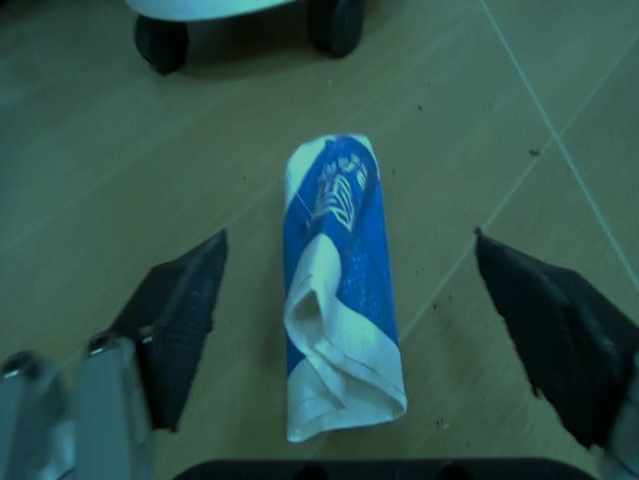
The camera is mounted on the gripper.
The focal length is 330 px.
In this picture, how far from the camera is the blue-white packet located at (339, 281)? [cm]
The scene depth at the blue-white packet located at (339, 281) is 15.3 centimeters.

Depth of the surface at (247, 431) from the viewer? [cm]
Along the camera's viewing axis, the surface at (247, 431) is 18.7 centimeters out.

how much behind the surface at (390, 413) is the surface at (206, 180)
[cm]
Along the optical axis, the surface at (206, 180) lies beyond the surface at (390, 413) by 16.1 centimeters.

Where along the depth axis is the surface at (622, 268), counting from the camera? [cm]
The distance between the lens and the surface at (622, 268) is 19.5 centimeters.

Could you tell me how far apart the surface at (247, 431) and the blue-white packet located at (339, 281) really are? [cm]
The distance of the surface at (247, 431) from the blue-white packet located at (339, 281) is about 9.1 centimeters.

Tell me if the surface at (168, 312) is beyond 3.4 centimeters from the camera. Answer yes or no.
Yes.

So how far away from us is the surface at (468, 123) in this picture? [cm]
From the lens, the surface at (468, 123) is about 28.5 centimeters away.

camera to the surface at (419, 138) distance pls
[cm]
The camera sees the surface at (419, 138) at a depth of 28.6 centimeters.

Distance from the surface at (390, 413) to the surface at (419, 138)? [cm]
Going straight from the surface at (419, 138) to the surface at (390, 413) covers 19.6 centimeters.

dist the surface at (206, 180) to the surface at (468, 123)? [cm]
The surface at (468, 123) lies at a distance from the surface at (206, 180) of about 24.3 centimeters.

